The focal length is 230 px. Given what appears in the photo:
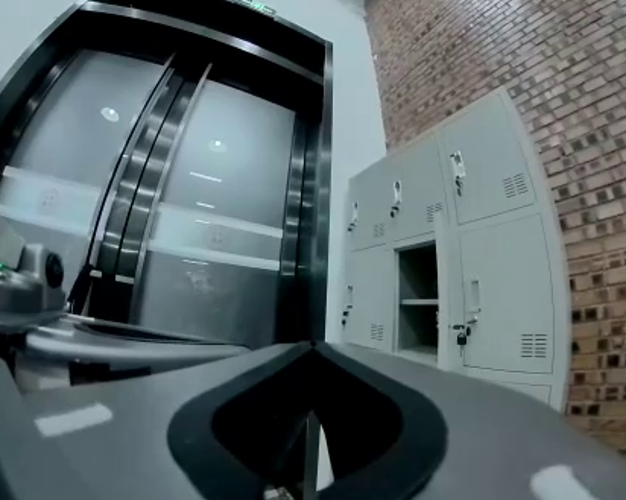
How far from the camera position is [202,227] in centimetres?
110.4

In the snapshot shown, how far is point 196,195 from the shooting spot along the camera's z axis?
1.11 metres

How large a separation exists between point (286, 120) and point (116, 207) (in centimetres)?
118.3

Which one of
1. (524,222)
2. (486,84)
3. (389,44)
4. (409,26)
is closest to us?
(524,222)

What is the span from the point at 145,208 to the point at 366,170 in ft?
3.75

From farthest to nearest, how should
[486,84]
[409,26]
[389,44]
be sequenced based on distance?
1. [389,44]
2. [409,26]
3. [486,84]

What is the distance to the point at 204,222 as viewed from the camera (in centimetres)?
111.1

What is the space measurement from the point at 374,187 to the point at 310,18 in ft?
6.44

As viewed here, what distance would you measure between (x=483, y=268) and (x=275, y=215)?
1056 millimetres

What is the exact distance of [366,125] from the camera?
61.69 inches

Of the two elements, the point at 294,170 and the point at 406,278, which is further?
the point at 294,170

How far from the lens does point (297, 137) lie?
147.2 cm

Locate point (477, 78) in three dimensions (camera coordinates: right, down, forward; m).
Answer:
(0.987, -1.013, 0.966)

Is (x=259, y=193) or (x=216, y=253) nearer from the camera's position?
(x=216, y=253)

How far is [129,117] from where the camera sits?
0.93m

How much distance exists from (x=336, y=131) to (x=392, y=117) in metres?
0.60

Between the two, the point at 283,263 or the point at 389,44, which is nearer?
the point at 283,263

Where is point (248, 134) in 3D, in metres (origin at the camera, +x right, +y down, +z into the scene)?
(-0.410, -0.719, 1.308)

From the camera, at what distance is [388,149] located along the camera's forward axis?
1.61 m

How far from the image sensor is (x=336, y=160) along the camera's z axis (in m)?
1.33

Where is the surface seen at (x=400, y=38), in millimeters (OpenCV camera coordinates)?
(820, -1987, 1575)

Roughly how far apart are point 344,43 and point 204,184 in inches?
77.45

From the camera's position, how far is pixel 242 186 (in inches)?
48.81
